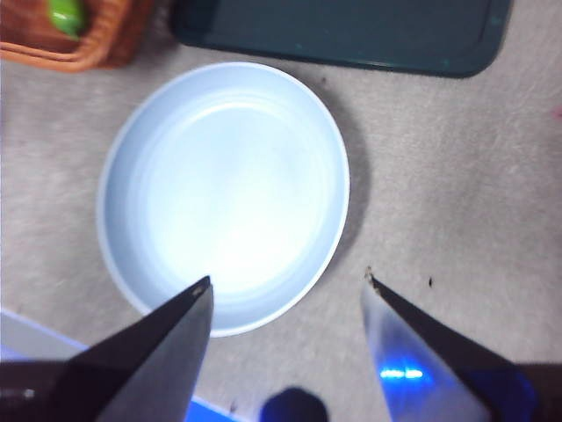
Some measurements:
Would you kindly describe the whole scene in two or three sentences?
An empty, pale blue round plate sits on a greyish-brown surface, with part of a dark, flat tray above it. In the top left corner is part of an orange-brown container with something green in it. Dark gripper fingers reach in from the bottom of the view, and a bright blue light shows on the right one.

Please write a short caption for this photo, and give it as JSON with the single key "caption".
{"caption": "A gripper reaching towards an empty pale blue plate beside a dark tray"}

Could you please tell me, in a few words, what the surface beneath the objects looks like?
A mottled grey-brown surface

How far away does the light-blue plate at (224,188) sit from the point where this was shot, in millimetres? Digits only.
313

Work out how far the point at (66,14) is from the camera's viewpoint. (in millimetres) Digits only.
348

